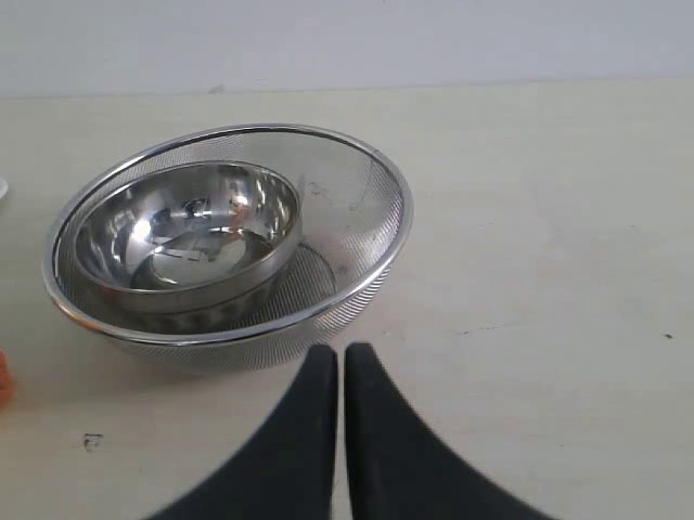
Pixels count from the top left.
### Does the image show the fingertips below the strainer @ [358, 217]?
Yes.

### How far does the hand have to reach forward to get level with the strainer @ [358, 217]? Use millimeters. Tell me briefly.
About 229 mm along the axis.

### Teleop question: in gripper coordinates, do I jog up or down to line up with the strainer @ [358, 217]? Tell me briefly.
It's down.

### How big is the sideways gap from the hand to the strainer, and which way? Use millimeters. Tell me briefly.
About 11 mm to the right.

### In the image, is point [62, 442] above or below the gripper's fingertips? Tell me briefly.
Point [62, 442] appears below the gripper's fingertips in the image.

